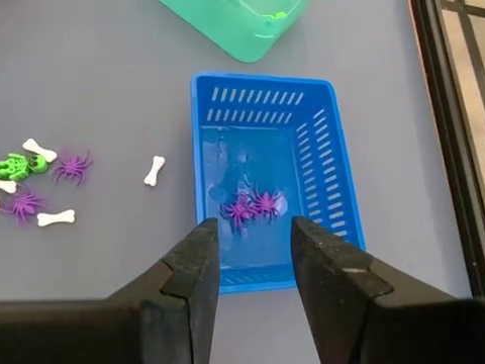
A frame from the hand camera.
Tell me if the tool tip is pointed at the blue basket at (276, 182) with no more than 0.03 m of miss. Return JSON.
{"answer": false}
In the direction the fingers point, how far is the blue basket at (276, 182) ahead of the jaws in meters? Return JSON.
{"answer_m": 0.169}
